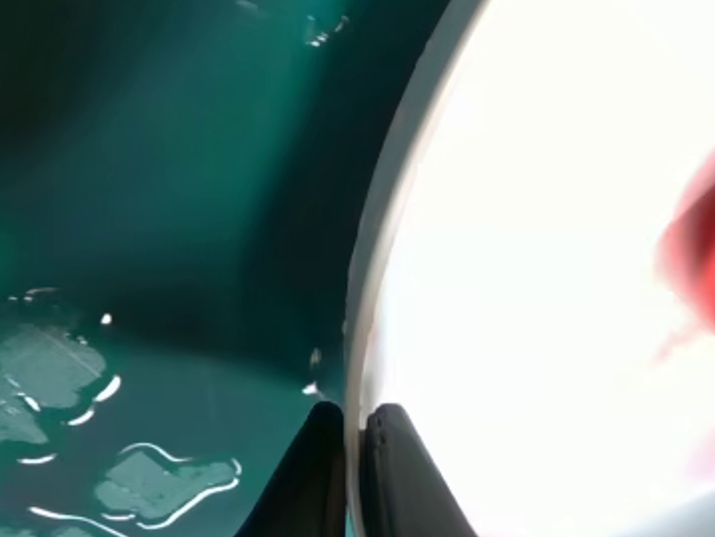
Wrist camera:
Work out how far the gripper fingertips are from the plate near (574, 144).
About 2.1 in straight-line.
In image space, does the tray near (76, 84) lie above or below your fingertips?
The tray near (76, 84) appears above the fingertips in the shot.
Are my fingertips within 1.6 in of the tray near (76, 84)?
no
